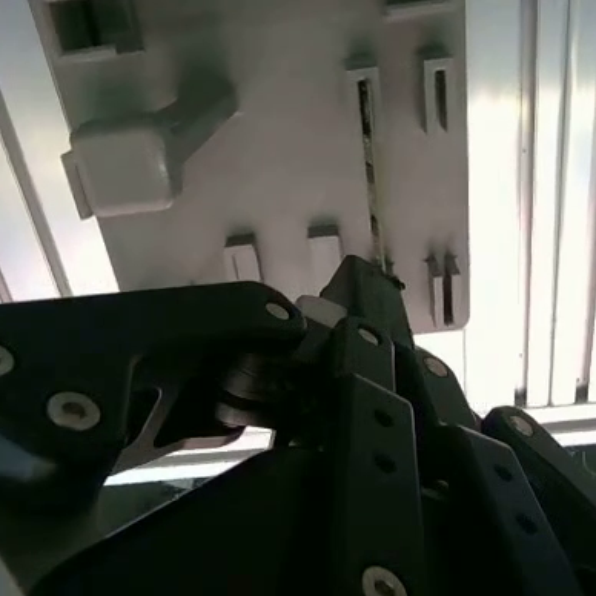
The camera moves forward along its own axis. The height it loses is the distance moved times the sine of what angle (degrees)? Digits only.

63

